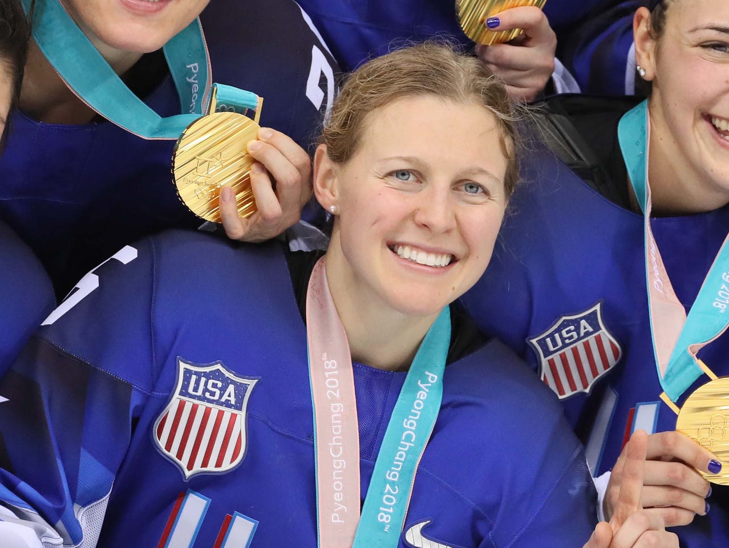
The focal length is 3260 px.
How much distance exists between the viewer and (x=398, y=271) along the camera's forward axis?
16.3 feet

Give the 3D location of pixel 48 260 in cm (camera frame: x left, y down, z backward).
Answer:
(56, -2, -582)

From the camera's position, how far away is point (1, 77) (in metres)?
4.90

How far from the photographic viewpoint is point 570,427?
544 centimetres

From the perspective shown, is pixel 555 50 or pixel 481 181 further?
pixel 555 50

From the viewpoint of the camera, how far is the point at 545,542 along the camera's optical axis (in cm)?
512

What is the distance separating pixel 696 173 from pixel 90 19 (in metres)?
1.12

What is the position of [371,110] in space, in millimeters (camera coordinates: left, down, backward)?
(-11, -260, -5200)

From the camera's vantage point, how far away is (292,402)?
5.06m

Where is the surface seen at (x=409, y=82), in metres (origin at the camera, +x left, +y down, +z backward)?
(-0.07, -0.31, -5.22)

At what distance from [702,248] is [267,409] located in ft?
3.34

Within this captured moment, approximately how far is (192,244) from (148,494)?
1.36 ft

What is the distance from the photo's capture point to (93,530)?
497 centimetres

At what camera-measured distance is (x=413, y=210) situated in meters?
5.03

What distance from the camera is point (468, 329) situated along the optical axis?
534 centimetres

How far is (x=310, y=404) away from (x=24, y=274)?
53 cm

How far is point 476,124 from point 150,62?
2.18 feet

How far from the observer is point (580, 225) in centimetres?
564

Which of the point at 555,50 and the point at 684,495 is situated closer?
the point at 684,495

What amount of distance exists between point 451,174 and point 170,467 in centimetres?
63
